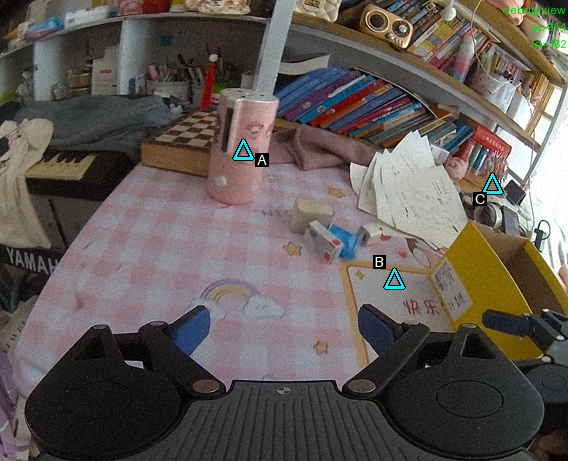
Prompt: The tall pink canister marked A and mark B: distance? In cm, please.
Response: Close to 28.1cm.

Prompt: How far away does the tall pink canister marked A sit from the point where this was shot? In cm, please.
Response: The camera is 33.8cm from the tall pink canister marked A.

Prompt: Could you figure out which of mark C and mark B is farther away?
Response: The farther one is mark C.

